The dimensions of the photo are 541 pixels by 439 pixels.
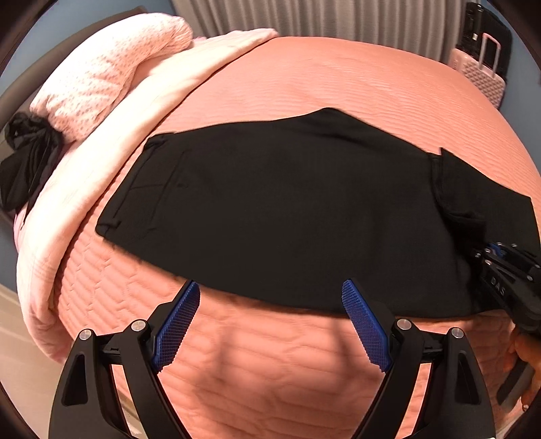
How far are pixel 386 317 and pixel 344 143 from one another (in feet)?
0.772

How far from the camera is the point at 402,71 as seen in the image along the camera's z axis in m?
0.443

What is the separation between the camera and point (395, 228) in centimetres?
18.5

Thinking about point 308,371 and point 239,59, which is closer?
point 308,371

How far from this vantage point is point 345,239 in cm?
18.8

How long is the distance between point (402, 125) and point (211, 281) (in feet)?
1.248

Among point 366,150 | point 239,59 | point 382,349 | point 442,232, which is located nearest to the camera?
point 382,349

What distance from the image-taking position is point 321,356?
5.76 inches

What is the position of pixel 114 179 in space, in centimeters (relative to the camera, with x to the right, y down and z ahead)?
(-29.7, -9.1, 31.1)

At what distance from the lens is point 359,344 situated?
146mm

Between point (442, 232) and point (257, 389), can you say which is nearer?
point (257, 389)

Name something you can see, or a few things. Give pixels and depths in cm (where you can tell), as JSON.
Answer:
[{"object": "pale pink blanket", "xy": [112, 134], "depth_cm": 33.4}, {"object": "black pants", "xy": [270, 209], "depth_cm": 21.2}, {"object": "curtain", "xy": [338, 17]}, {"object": "salmon quilted bed", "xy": [338, 84], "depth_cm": 37.7}, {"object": "pink suitcase", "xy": [479, 74]}]

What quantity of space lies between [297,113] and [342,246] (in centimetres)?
25.3

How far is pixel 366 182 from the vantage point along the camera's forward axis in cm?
21.7

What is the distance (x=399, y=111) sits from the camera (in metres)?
0.308

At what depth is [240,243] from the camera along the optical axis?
0.196 m

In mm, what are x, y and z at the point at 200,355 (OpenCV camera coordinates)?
(-65, 118, 160)

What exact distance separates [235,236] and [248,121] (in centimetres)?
23.0
